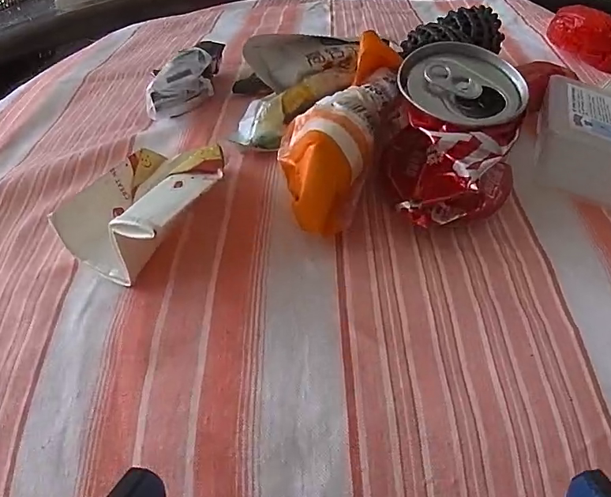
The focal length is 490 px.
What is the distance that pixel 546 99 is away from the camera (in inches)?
9.03

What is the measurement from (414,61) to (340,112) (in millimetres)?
45

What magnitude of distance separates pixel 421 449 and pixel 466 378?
1.14 inches

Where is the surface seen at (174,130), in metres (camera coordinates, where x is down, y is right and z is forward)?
(-0.068, -0.074, 0.264)

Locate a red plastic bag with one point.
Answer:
(601,39)

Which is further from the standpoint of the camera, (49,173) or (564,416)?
(49,173)

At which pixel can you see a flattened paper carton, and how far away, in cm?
[135,212], 16.1 cm

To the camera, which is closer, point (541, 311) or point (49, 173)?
point (541, 311)

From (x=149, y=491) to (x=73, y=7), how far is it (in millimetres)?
614

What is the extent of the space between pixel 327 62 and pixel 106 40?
30.3 centimetres

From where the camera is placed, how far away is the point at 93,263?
0.608 ft

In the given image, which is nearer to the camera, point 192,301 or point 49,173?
point 192,301

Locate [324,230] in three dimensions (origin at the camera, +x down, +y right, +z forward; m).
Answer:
(-0.007, 0.007, 0.177)

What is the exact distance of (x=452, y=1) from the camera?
462 millimetres

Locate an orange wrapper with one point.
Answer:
[329, 160]

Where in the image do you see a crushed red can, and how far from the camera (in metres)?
(451, 137), 0.169 metres

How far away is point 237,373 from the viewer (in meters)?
0.147

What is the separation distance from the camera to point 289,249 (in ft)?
0.615

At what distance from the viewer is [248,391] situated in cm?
14.2

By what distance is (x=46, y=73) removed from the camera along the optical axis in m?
0.389

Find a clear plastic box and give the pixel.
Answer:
[597,141]

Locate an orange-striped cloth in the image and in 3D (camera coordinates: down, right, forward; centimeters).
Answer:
[293, 381], at (4.0, -0.4, 14.4)

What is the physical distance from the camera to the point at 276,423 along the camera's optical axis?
0.133 m
